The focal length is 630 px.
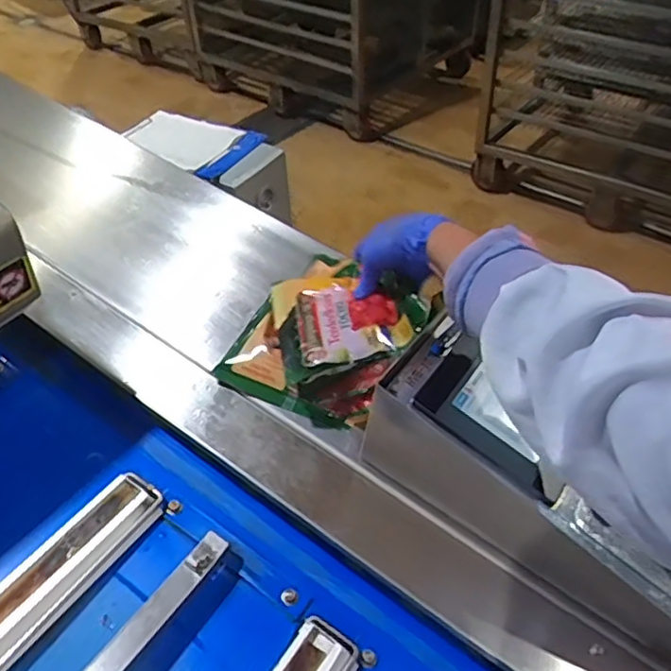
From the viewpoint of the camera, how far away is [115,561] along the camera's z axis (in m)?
0.564

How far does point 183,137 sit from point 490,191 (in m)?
1.141

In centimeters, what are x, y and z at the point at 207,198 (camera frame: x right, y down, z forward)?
(-17.9, -19.1, 88.2)

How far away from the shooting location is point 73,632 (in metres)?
0.525

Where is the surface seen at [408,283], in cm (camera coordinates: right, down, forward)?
(7.5, -5.4, 65.1)

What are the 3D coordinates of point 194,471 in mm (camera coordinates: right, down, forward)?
(-143, 137, 640)

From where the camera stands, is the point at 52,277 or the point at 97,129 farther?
the point at 97,129

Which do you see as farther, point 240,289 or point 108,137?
point 108,137

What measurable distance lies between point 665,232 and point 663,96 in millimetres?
456

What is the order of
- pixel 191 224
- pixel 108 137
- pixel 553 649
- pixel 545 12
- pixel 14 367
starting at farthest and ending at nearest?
pixel 545 12 → pixel 108 137 → pixel 191 224 → pixel 14 367 → pixel 553 649

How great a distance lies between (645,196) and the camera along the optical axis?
1.948m

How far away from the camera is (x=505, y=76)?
202.5 centimetres

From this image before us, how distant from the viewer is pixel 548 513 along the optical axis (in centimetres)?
51.7

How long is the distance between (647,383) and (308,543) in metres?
0.370

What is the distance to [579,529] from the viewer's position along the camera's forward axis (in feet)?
1.670

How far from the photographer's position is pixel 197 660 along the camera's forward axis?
0.523m

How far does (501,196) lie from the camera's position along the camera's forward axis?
2.139m

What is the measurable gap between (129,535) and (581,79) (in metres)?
1.766

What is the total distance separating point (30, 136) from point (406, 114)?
2.098m

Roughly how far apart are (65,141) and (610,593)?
92.2 centimetres

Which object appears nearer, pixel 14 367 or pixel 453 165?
pixel 14 367

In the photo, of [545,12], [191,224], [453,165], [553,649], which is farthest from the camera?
[453,165]

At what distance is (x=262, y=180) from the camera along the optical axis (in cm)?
145.4
